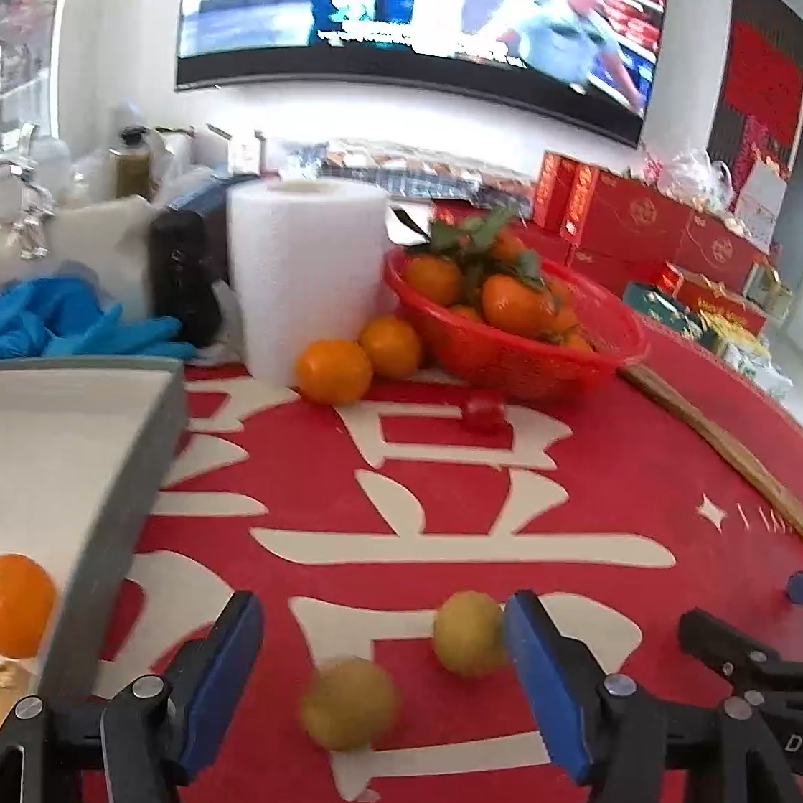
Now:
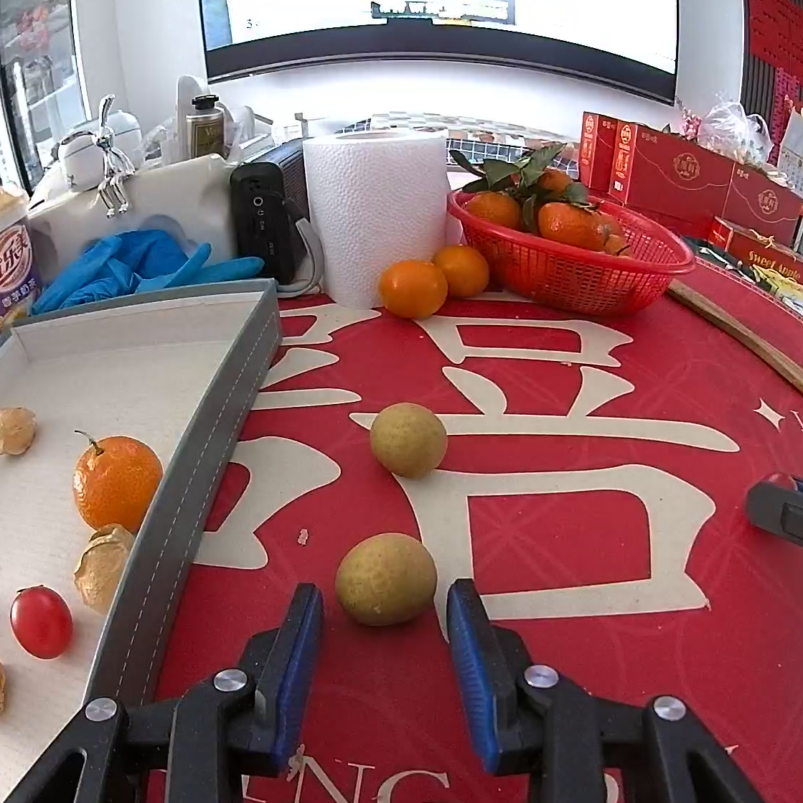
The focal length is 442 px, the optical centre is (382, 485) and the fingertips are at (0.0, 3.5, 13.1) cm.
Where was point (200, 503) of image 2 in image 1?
[94, 636]
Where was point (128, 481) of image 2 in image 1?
[22, 613]
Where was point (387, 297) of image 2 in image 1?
[305, 381]
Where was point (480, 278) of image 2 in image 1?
[411, 359]
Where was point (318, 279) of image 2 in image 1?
[236, 345]
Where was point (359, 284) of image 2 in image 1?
[279, 356]
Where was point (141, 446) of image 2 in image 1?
[34, 568]
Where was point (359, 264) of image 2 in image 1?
[279, 333]
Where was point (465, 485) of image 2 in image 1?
[370, 625]
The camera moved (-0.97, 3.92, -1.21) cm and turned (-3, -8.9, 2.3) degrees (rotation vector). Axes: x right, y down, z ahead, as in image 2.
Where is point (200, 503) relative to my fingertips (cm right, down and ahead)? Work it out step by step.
In image 1: (94, 636)
Lens distortion: too large to triangulate
Depth ≈ 14.0 cm
Right of the camera ≈ -6.1 cm
Down from the camera ≈ 0.6 cm
From the fingertips = (right, down, depth) − fingertips = (-6.1, 0.6, 14.0) − (0.0, 3.5, 13.1) = (-6.1, -2.9, 0.9) cm
Would the fingertips close on that exact spot? no
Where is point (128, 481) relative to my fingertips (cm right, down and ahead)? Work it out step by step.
In image 1: (22, 613)
Lens distortion: too large to triangulate
Depth ≈ 12.8 cm
Right of the camera ≈ -8.3 cm
Down from the camera ≈ -0.1 cm
From the fingertips = (right, down, depth) − fingertips = (-8.3, -0.1, 12.8) − (0.0, 3.5, 13.1) = (-8.3, -3.6, -0.3) cm
Would the fingertips close on that exact spot? no
